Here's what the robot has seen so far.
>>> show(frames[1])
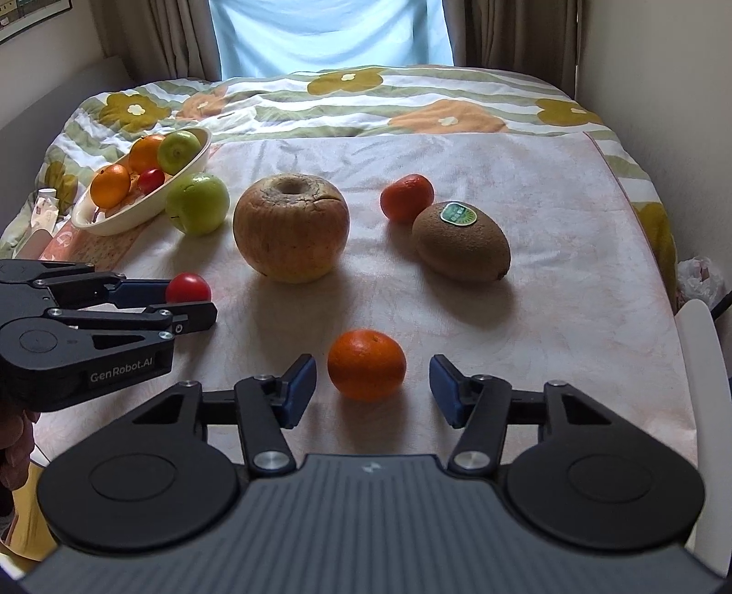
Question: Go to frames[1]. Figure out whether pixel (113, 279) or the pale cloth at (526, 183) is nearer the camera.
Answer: pixel (113, 279)

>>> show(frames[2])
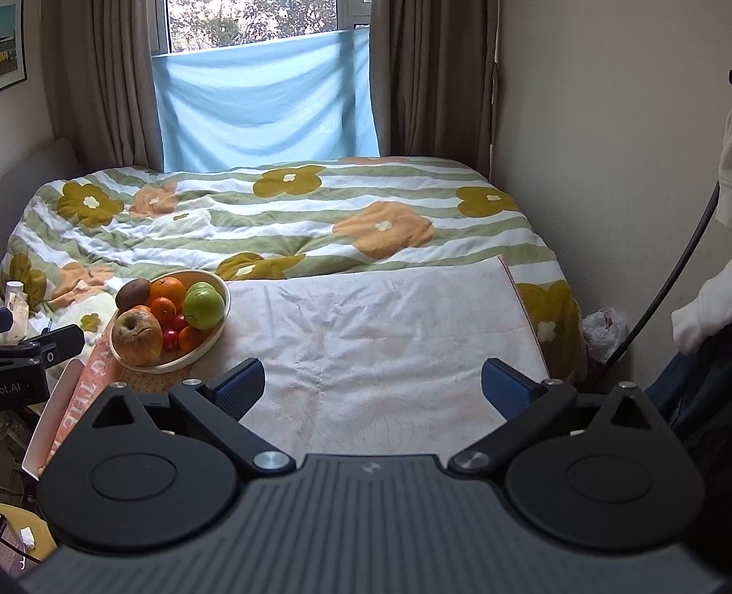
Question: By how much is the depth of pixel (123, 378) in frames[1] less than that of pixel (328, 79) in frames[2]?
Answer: 131.2 centimeters

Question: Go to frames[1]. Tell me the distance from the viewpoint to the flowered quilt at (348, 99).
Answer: approx. 90.6 centimeters

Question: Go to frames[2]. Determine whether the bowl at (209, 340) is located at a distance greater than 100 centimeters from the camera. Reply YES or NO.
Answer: NO

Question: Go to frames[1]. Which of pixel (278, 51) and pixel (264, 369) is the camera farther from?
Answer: pixel (278, 51)

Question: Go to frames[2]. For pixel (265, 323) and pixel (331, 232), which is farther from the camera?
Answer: pixel (331, 232)

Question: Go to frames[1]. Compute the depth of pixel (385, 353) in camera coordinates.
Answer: approx. 13.5 centimeters

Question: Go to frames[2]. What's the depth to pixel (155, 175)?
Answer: approx. 135.9 centimeters

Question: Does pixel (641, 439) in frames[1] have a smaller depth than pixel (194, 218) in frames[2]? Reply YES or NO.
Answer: YES

